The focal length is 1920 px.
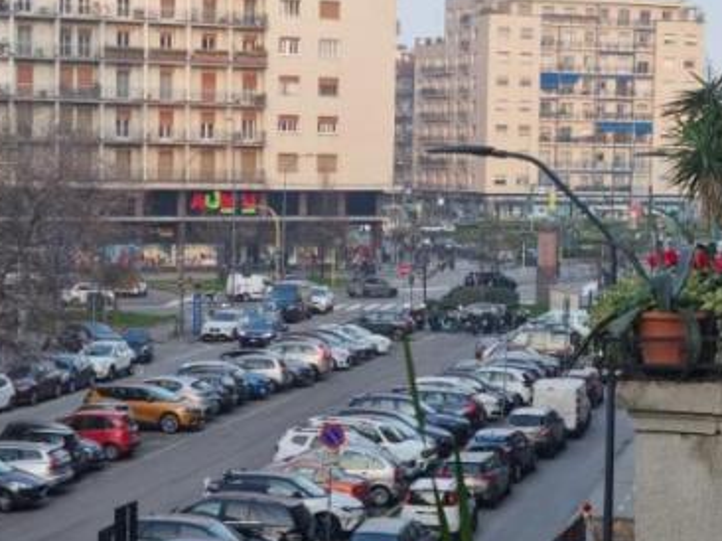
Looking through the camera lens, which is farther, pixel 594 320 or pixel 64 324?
pixel 64 324

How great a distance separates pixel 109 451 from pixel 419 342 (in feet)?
93.2

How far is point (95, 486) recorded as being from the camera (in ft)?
121

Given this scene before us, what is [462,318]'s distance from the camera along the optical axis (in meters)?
72.8

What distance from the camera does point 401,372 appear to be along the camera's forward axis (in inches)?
2299

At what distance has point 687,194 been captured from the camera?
13580 mm

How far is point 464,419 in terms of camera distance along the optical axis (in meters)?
44.2

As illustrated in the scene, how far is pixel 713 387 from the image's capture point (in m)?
6.30

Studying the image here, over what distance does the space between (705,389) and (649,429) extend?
8.7 inches

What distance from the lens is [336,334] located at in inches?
2392

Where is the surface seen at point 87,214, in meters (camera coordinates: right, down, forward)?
(-6.88, -1.42, 48.38)

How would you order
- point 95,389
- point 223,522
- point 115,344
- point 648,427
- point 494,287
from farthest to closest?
point 494,287, point 115,344, point 95,389, point 223,522, point 648,427

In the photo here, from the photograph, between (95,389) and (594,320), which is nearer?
(594,320)

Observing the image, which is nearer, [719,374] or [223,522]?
[719,374]

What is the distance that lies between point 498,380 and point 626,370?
4430 centimetres

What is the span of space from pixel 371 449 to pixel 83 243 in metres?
14.6

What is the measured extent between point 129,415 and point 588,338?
1380 inches

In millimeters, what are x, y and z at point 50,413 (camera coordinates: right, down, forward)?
(-7665, 3528, 47248)

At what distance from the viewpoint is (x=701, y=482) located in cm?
634

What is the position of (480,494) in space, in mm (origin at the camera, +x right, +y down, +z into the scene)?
(2195, 4119, 35397)

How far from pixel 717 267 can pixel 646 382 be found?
31.4 inches

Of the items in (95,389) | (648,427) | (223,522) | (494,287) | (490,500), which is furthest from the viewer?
(494,287)

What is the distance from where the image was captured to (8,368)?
1880 inches
